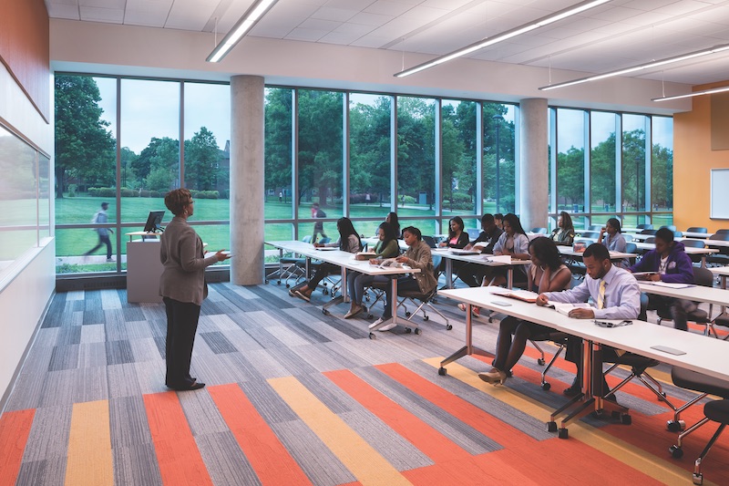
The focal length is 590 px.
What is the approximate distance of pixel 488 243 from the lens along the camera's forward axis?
9.15 m

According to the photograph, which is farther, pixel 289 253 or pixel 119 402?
pixel 289 253

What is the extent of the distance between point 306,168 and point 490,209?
15.3 feet

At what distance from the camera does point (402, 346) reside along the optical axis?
21.1 feet

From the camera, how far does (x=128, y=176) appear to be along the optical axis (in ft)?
34.7

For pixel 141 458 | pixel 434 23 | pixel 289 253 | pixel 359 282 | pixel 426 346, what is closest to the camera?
pixel 141 458

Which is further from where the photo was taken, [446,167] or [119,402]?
[446,167]

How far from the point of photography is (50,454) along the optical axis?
3742 millimetres

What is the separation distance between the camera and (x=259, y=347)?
6391 mm

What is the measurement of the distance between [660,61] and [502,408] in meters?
7.88

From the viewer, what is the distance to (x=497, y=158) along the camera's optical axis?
1361 cm

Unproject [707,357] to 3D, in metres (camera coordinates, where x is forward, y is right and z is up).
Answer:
(3.19, 1.87, -0.62)

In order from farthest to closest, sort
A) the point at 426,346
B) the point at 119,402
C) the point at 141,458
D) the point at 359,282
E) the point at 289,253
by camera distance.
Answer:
the point at 289,253 → the point at 359,282 → the point at 426,346 → the point at 119,402 → the point at 141,458

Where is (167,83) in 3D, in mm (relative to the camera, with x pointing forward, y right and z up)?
(10703, -3603, 2913)

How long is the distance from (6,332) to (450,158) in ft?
32.7

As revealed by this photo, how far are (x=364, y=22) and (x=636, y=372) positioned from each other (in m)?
7.01

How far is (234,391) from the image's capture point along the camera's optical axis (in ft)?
16.2

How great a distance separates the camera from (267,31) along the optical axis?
9.85 m

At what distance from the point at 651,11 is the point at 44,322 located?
955 centimetres

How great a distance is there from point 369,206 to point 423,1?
4.96 metres

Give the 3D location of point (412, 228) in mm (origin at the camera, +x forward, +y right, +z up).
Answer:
(7312, 597, 182)

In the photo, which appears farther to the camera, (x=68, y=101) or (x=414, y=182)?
(x=414, y=182)

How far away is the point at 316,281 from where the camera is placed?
362 inches
